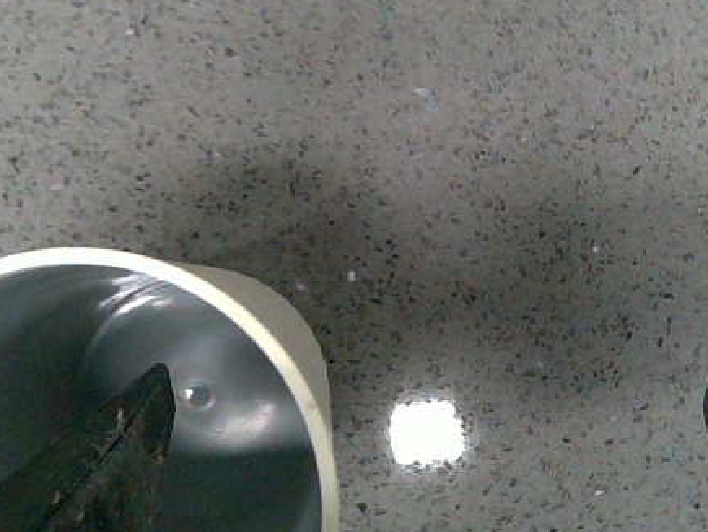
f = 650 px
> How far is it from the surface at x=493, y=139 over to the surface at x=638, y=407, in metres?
0.094 metres.
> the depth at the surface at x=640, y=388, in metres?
0.198 metres.
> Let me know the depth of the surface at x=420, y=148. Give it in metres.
0.196 metres.
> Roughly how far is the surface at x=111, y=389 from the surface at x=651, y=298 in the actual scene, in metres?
0.165 metres.
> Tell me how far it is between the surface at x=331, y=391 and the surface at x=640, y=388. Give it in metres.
0.095 metres.
